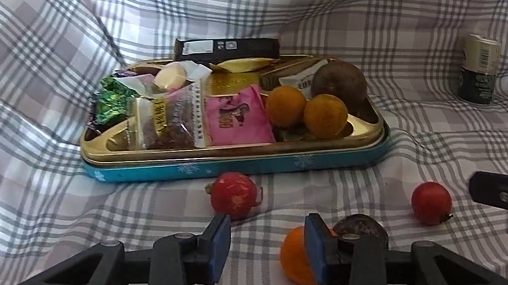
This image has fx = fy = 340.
What width must the gripper clear to close on the orange at x=324, y=114 in centimetres? Return JSON.
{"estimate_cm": 3.8}

How much distance separates the camera from the orange at x=324, y=114 in centimetres? Return JSON.
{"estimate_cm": 27.7}

Range to the tin tray at x=106, y=150 in centimetres? Return JSON.
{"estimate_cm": 28.0}

For this image, determine the depth of the red fruit at x=430, y=199. Use centimetres. Return JSON.
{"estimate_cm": 23.9}

